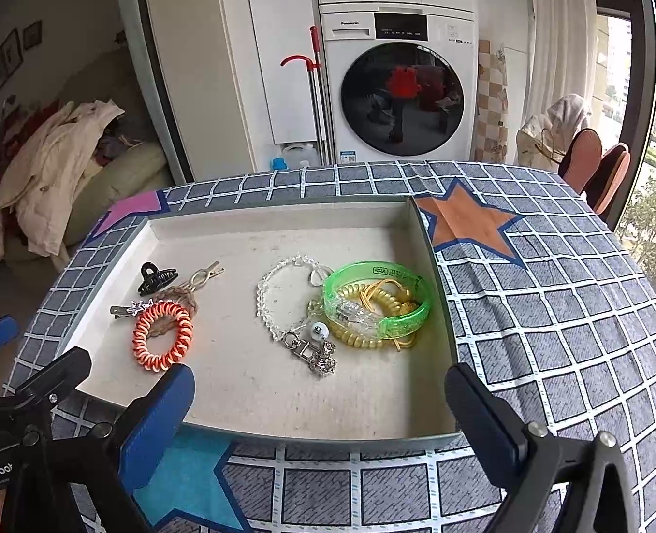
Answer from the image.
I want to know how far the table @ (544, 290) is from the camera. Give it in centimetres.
About 21.0 centimetres

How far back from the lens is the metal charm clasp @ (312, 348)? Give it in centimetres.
About 19.0 centimetres

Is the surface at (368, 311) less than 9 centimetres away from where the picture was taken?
No

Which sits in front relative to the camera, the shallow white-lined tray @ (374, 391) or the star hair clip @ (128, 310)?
The shallow white-lined tray

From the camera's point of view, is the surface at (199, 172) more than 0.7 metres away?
Yes

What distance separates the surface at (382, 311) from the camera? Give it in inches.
About 8.2 inches

